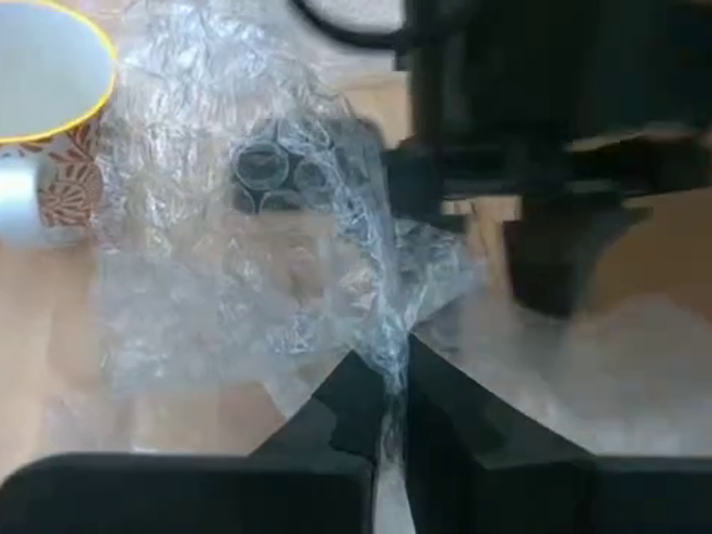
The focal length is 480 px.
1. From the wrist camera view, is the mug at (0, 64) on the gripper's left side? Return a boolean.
True
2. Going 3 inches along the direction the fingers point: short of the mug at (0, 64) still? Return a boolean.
True
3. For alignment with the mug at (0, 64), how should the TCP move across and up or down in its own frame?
Left 6.2 inches / up 2.6 inches
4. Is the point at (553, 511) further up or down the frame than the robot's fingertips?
Down
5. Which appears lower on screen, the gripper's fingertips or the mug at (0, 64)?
The gripper's fingertips
